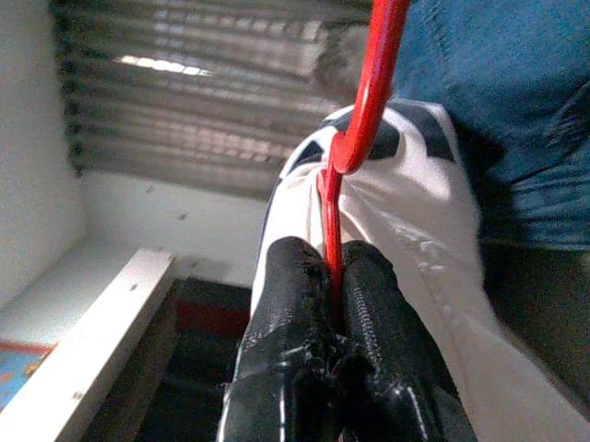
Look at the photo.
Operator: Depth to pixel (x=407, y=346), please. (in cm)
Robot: 6.1 cm
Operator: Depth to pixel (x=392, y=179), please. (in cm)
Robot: 16.6 cm
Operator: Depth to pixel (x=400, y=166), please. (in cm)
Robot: 17.1 cm
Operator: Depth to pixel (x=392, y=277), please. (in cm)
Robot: 7.9 cm
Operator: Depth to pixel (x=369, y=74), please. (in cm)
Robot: 6.3 cm
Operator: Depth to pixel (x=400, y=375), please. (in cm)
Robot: 5.6 cm
